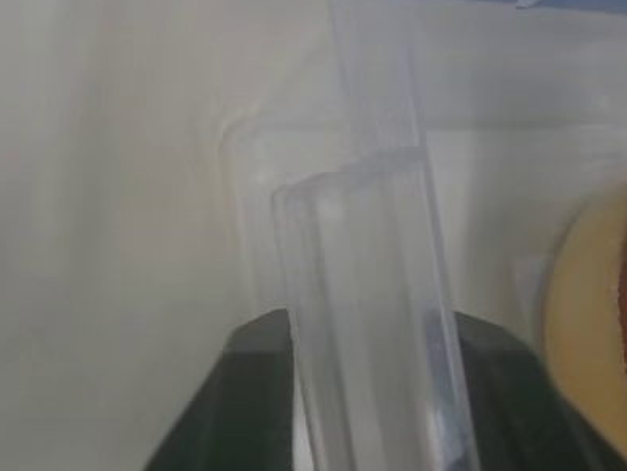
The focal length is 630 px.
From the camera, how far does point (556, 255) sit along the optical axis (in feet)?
0.494

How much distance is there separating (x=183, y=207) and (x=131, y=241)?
1.1 cm

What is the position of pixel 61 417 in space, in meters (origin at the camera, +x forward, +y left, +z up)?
(0.101, 0.041, -0.030)

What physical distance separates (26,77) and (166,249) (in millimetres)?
37

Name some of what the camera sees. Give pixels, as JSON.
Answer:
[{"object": "clear wall", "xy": [365, 371]}]

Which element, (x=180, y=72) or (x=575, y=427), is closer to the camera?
(x=575, y=427)

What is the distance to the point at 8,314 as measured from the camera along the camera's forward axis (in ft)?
0.329

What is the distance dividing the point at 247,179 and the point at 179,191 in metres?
0.013

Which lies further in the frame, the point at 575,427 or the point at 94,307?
the point at 94,307

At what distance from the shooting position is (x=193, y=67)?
0.120 metres

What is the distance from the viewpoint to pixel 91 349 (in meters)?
0.105

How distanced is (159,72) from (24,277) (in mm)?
44

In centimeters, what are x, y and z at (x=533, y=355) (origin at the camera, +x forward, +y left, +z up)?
(7.6, -2.7, -1.5)

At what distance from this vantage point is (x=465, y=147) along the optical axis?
14.7 centimetres

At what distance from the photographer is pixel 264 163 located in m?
0.123

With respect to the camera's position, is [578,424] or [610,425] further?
[610,425]

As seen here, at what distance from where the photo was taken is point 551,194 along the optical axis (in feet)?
0.510

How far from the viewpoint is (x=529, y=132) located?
154 mm
